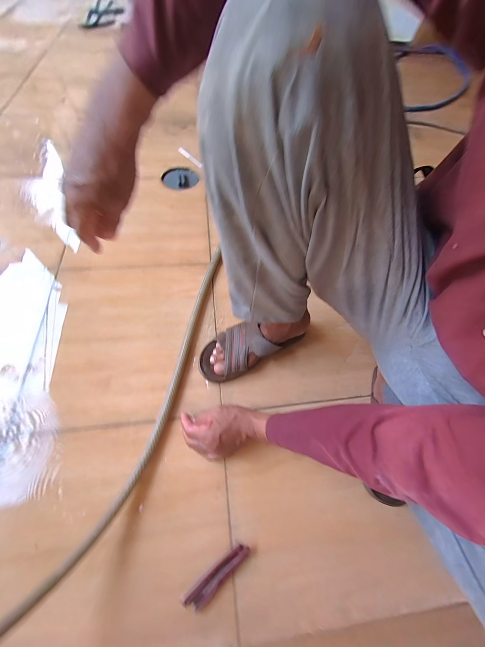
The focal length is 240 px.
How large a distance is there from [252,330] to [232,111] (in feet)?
1.273

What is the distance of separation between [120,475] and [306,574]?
0.344m

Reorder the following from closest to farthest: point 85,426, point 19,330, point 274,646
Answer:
1. point 274,646
2. point 85,426
3. point 19,330

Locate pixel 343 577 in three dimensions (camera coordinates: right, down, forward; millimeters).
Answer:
(160, 403, 374)

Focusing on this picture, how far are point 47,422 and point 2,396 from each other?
11.6cm

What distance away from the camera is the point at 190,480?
42.5 cm

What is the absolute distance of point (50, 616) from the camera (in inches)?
12.96

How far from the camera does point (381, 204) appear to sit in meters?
0.199

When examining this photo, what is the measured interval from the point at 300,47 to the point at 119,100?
179 millimetres

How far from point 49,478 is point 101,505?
0.363 ft

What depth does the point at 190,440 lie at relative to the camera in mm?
410

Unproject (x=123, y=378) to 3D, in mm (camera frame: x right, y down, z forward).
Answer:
(-254, 118, 501)

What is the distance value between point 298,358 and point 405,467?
1.021ft

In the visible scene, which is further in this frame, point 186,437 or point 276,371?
point 276,371

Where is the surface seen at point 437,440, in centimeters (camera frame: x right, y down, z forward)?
(18.3, 11.0, 22.2)

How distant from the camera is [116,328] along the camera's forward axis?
1.801ft

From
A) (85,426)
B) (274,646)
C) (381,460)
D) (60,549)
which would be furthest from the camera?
(85,426)

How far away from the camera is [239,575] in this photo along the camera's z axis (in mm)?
363

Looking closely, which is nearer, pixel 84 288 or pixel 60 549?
pixel 60 549

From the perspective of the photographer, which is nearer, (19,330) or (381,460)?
(381,460)

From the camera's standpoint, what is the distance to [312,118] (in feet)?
0.447

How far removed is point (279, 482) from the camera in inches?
16.85

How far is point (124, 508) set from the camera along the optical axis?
1.290 feet
